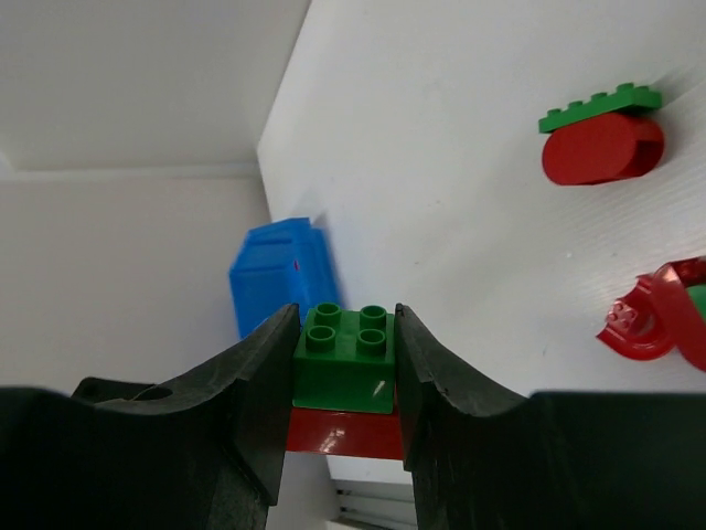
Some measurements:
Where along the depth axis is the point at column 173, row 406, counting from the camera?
6.5 centimetres.

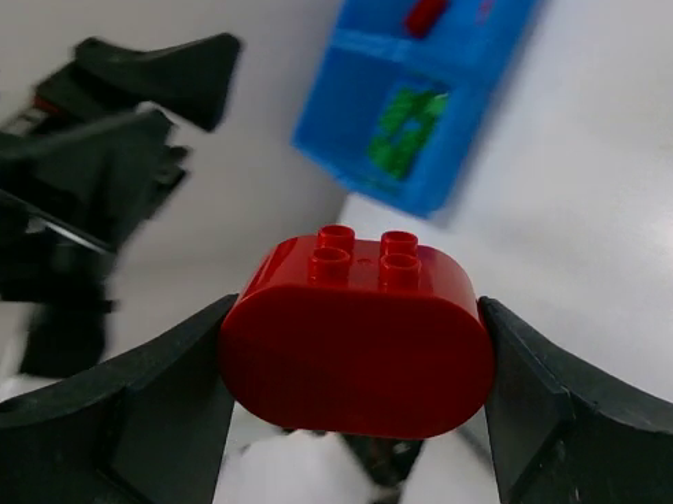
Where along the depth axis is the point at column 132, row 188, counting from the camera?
27.5 centimetres.

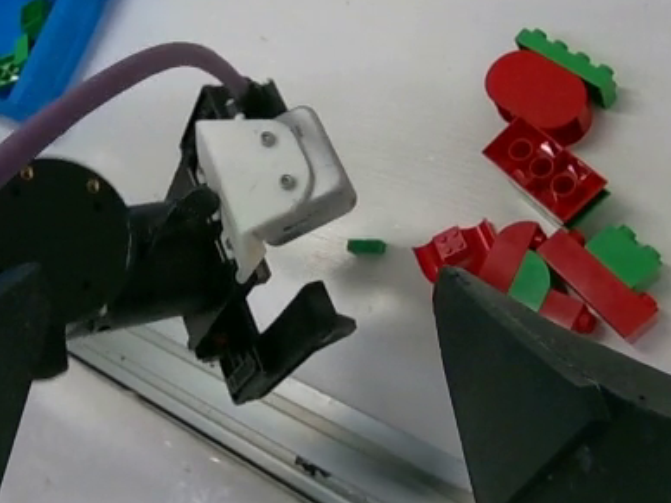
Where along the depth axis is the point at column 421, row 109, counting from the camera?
47.3 centimetres.

